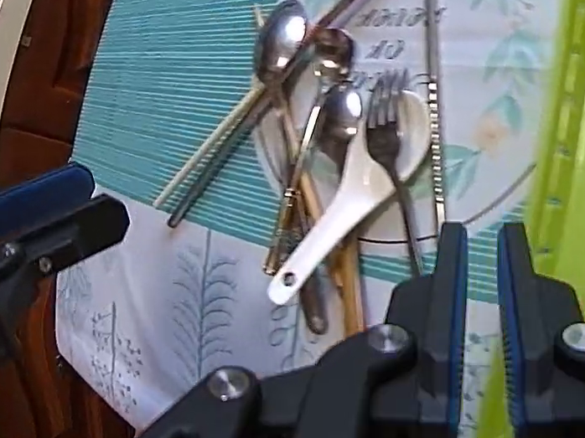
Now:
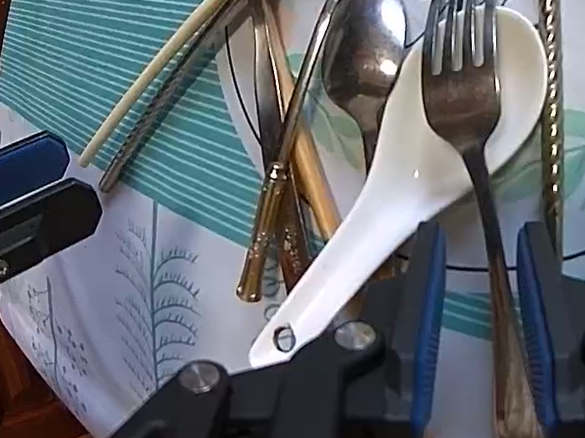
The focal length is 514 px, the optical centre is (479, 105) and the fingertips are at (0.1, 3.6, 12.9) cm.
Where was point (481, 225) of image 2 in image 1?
[401, 213]
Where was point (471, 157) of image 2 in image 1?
[392, 174]
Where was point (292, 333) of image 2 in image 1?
[295, 276]
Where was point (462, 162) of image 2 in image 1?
[388, 176]
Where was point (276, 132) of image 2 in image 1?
[288, 172]
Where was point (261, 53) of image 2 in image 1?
[280, 128]
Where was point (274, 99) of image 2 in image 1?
[288, 153]
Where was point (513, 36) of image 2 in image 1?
[412, 106]
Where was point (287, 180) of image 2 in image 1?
[295, 198]
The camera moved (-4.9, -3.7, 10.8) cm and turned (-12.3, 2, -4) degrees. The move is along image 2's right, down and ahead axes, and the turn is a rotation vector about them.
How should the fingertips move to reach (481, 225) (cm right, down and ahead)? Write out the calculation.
Match in image 1: (401, 213)
Lens distortion: small
With the camera's turn undone = (401, 213) rotated by (12.3, -2, 4) degrees = (381, 95)
Shift in y = 95 - 225 = -130 px
Pixels from centre = 95 - 105 = -10 px
Depth = (focal length * move down - pixels from centre * move ahead) / shift = (514 * (-3.7) - (-10) * 10.8) / (-130) = (-1901.8 - (-108)) / (-130) = -1793.8 / (-130) = 13.8 cm
Right of the camera = (x - centre x) * depth / focal length = (481 - 479) * 13.8 / 514 = 0.1 cm
Down from the camera = (y - centre y) * depth / focal length = (225 - 105) * 13.8 / 514 = 3.2 cm
Offset = (right, down, depth) - fingertips = (0.1, 3.2, 13.8) - (0.1, 3.6, 12.9) = (0.0, -0.4, 0.9) cm
Between the fingers? maybe
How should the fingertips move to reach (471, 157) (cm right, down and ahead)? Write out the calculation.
Match in image 1: (392, 174)
Lens distortion: small
With the camera's turn undone = (392, 174) rotated by (12.3, -2, 4) degrees = (373, 56)
Shift in y = 56 - 157 = -101 px
Pixels from centre = 56 - 105 = -49 px
Depth = (focal length * move down - pixels from centre * move ahead) / shift = (514 * (-3.7) - (-49) * 10.8) / (-101) = (-1901.8 - (-529.2)) / (-101) = -1372.6 / (-101) = 13.6 cm
Right of the camera = (x - centre x) * depth / focal length = (471 - 479) * 13.6 / 514 = -0.2 cm
Down from the camera = (y - centre y) * depth / focal length = (157 - 105) * 13.6 / 514 = 1.4 cm
Offset = (right, down, depth) - fingertips = (-0.2, 1.4, 13.6) - (0.1, 3.6, 12.9) = (-0.3, -2.2, 0.7) cm
Between the fingers? no
